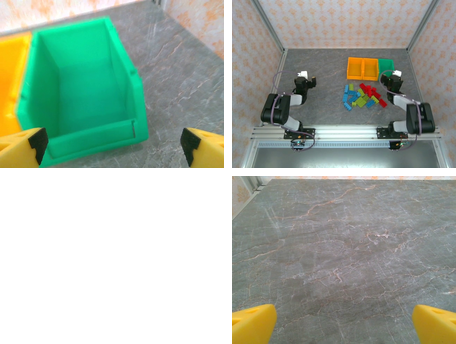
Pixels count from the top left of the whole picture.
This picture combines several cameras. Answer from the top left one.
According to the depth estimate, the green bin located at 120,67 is 6.7 inches from the camera.
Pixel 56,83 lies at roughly 9.0 inches from the camera.
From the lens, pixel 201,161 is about 2.9 inches away.
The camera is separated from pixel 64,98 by 8.6 inches.
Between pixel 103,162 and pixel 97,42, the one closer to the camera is pixel 103,162.
